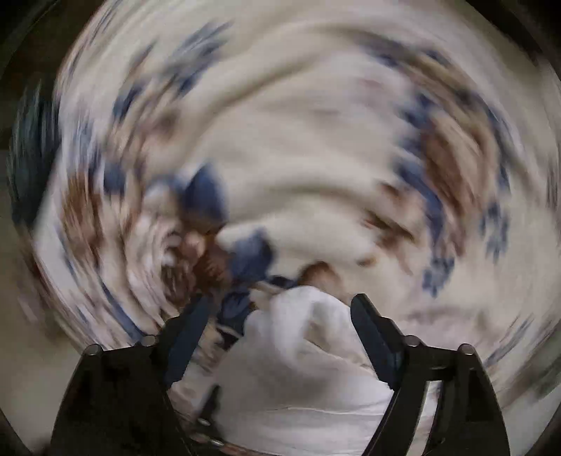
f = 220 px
Question: The surface at (x=401, y=212) — depth?
Answer: 16.8 centimeters

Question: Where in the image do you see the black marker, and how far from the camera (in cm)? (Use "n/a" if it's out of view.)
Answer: n/a

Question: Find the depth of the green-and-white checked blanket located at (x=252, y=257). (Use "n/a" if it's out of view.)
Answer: n/a

Question: Do you have the flowered blanket in sight?
Answer: yes

Question: Give me the depth of the surface at (x=150, y=78).
Answer: 15.2 centimeters

